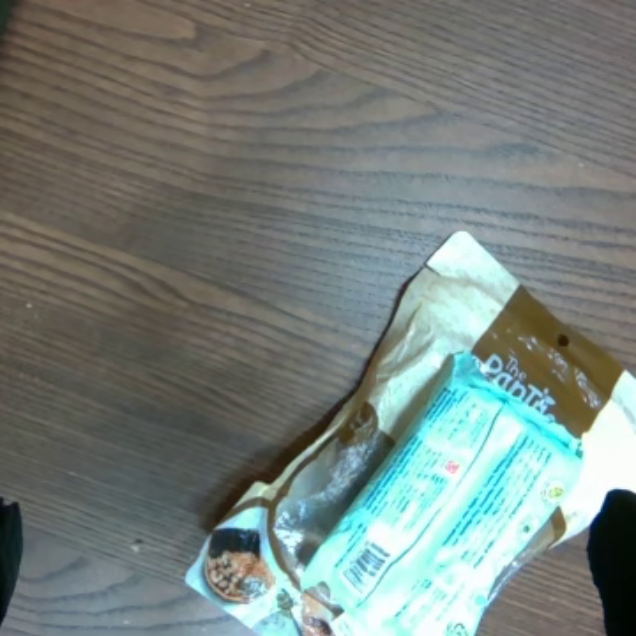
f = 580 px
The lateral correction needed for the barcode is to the right.
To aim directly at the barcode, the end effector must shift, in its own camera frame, down.
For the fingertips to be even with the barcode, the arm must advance 4 inches.
